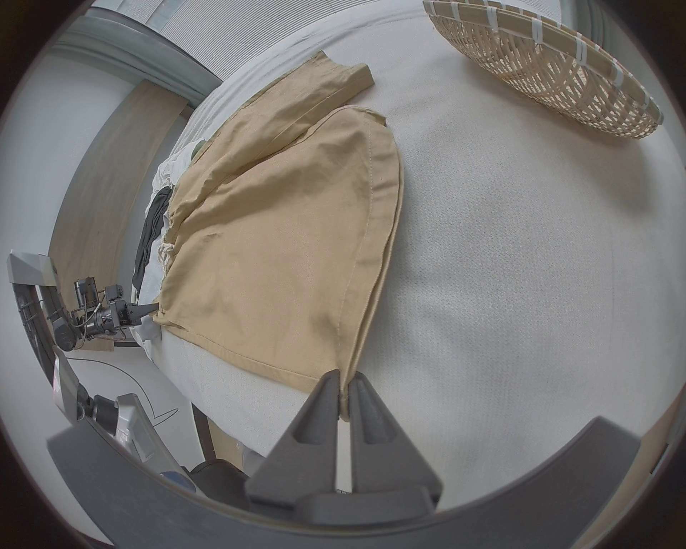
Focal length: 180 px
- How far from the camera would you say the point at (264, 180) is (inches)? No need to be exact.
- Close to 7 inches.
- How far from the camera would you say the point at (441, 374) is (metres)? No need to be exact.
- Around 0.10 metres.
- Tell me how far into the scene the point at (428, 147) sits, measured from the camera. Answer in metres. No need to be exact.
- Somewhere near 0.12 metres.
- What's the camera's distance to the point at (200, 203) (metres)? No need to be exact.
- I'd say 0.22 metres.
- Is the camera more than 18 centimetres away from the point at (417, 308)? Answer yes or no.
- No
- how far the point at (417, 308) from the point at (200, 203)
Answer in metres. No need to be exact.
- About 0.31 metres, straight-line.
